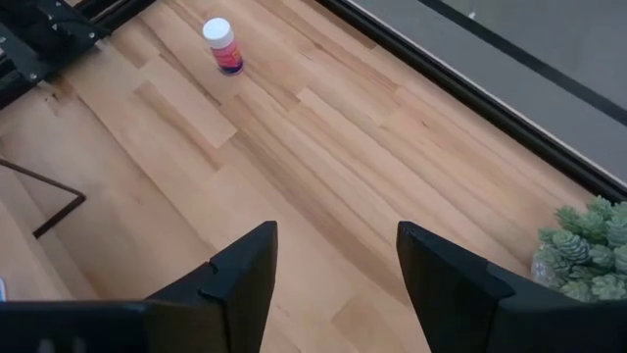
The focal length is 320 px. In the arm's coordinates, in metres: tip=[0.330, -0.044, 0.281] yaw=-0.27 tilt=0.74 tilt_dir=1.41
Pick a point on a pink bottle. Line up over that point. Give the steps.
Pink bottle: at (218, 35)
Spot straight below the gripper: (344, 283)
Gap right in the image ≈ -0.157 m
Gap up in the image ≈ 0.311 m
Image right, in the arm's axes = (cos(yaw), sin(yaw)) = (cos(-0.27), sin(-0.27)) = (0.964, -0.267)
Image up, in the arm's axes = (-sin(yaw), cos(yaw)) = (0.267, 0.964)
Move = gap right * image right + gap up * image up = -0.157 * (0.964, -0.267) + 0.311 * (0.267, 0.964) = (-0.068, 0.342) m
Target = tip + move = (0.330, -0.044) + (-0.068, 0.342) = (0.262, 0.298) m
Distance to move = sqrt((-0.068)^2 + 0.342^2) = 0.349 m
Already lined up (within 0.02 m)? 0.349 >= 0.02, so no
